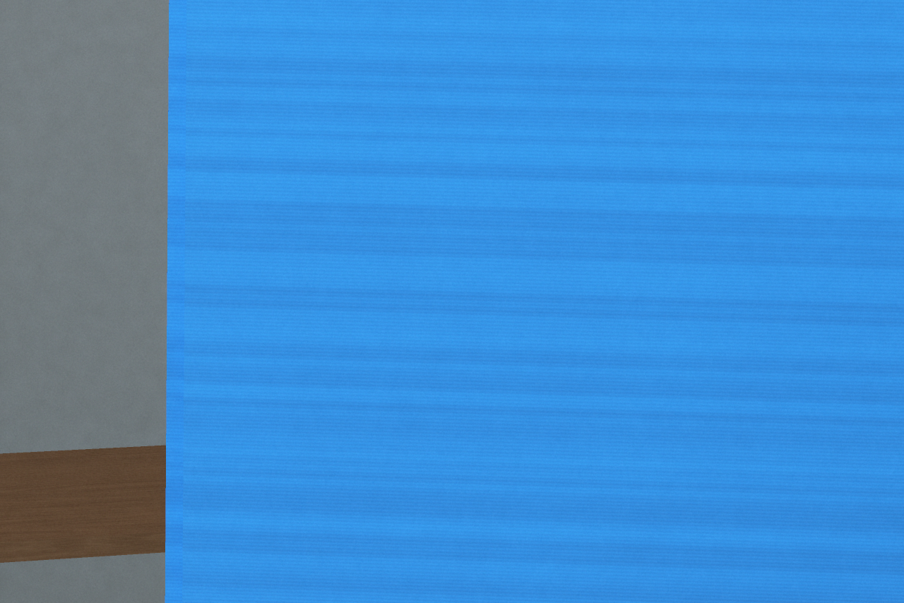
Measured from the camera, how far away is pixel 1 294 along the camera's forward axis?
14.391 feet

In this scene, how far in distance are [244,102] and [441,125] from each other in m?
0.033

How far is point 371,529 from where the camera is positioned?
0.567 metres

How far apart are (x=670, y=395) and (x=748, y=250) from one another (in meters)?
0.027

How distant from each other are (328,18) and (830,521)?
0.117 m

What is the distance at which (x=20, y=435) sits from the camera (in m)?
4.401

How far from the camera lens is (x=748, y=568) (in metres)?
0.563

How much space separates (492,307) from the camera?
0.560 metres

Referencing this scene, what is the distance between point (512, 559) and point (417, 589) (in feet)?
0.055

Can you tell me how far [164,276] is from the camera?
14.061ft

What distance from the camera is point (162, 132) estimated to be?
167.80 inches

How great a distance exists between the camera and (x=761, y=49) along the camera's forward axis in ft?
1.808

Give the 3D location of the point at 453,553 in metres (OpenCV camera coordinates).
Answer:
(0.000, 0.042, 0.566)

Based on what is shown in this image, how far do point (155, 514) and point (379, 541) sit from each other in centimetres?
165.5

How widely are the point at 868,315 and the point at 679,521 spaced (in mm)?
46

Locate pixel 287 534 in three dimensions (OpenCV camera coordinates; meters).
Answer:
(-0.027, 0.039, 0.568)

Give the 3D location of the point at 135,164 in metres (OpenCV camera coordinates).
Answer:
(-0.400, -0.172, 4.283)

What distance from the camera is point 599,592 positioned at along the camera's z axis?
56.6 cm
